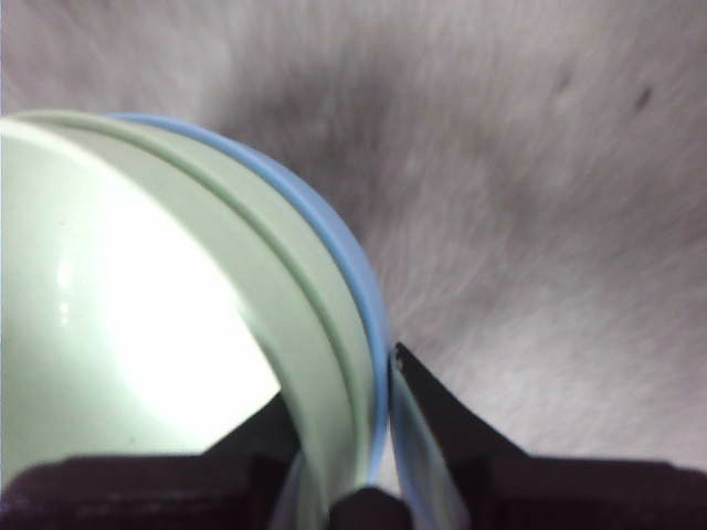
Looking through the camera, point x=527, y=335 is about 0.178 m away.
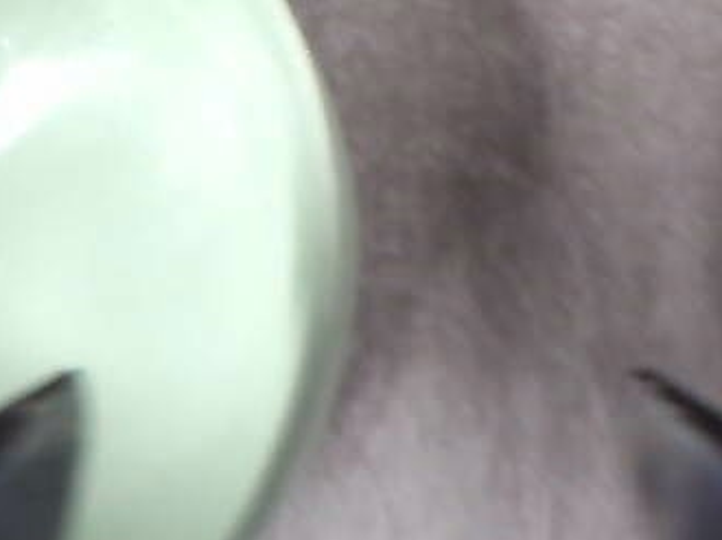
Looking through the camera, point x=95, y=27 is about 0.198 m away.
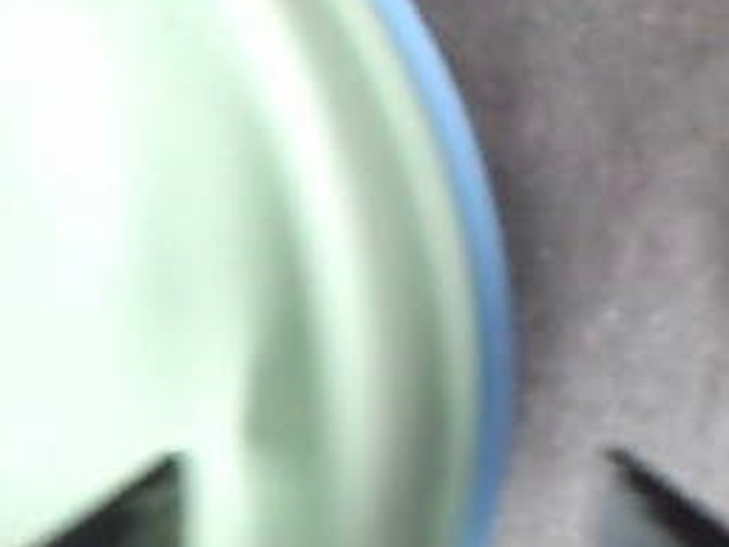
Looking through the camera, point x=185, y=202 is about 0.168 m away.
